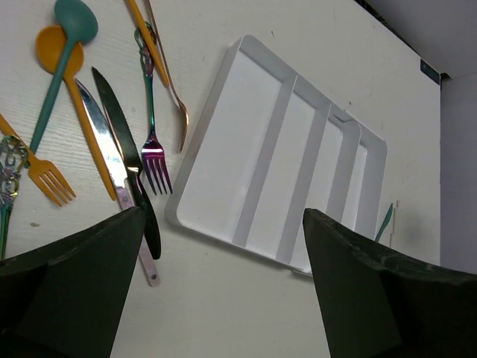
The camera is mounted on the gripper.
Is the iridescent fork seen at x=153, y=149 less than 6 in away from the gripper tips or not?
No

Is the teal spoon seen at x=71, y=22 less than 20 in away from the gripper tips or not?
Yes

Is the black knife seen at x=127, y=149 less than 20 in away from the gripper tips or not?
Yes

